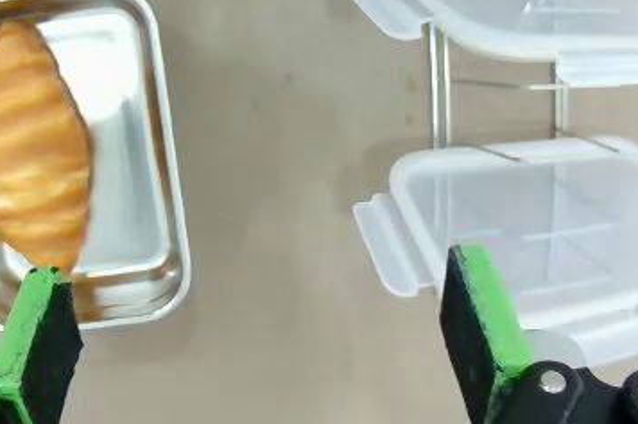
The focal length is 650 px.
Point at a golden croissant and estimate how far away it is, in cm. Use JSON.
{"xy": [25, 152], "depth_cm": 33.2}
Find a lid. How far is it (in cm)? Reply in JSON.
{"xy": [612, 24], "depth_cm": 26.8}
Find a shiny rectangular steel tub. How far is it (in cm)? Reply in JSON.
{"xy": [97, 24], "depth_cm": 37.5}
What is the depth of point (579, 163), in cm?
38.4
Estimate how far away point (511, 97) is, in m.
0.411
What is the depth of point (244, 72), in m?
0.389
